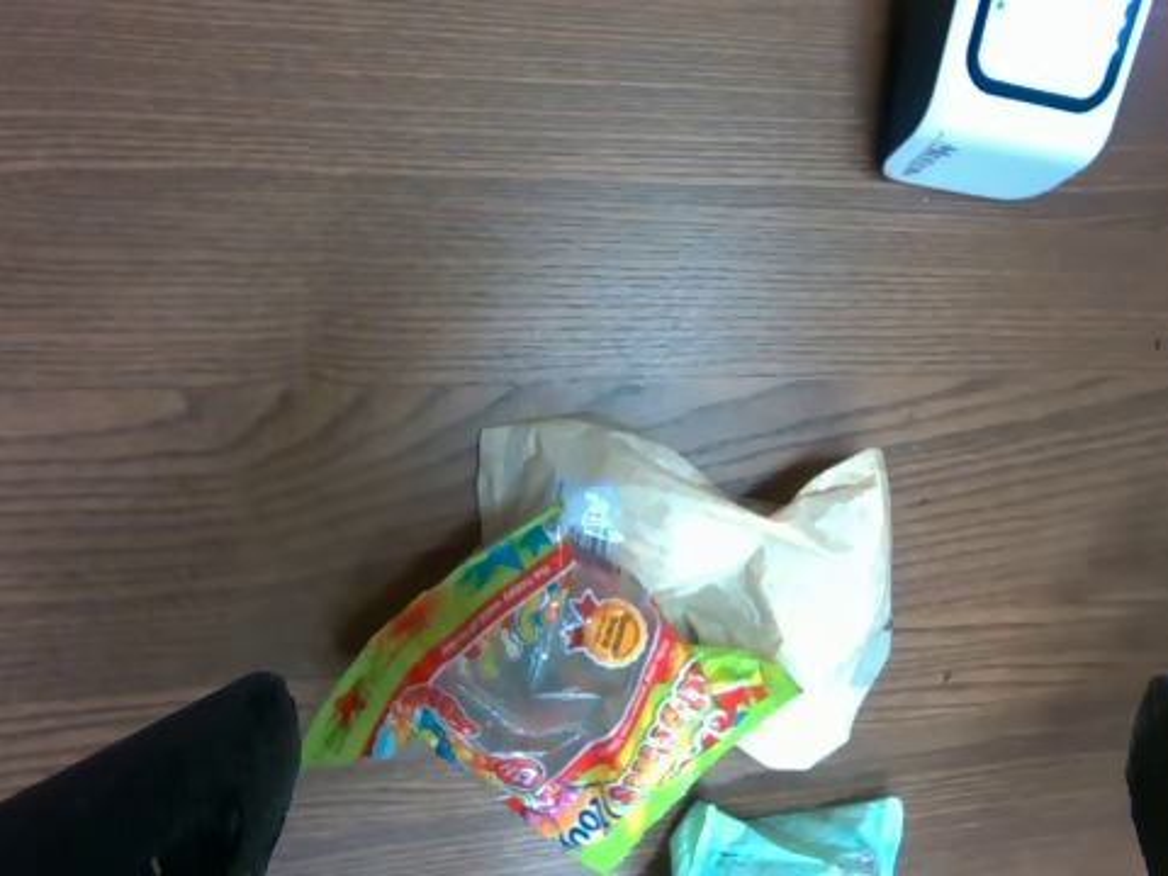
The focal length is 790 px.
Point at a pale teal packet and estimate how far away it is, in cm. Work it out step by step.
Position in the image: (835, 840)
Edges: (672, 837), (901, 837)
Apparent size = 901 − 672 = 229 px
Actual size ≈ 11.4 cm
Depth = focal length × actual size / apparent size = 790 × 11.4 / 229 = 39.3 cm
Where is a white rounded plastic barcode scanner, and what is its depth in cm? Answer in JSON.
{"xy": [1008, 64], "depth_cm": 32.7}
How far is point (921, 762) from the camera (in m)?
0.411
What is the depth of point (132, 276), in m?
0.313
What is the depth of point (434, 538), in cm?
34.6
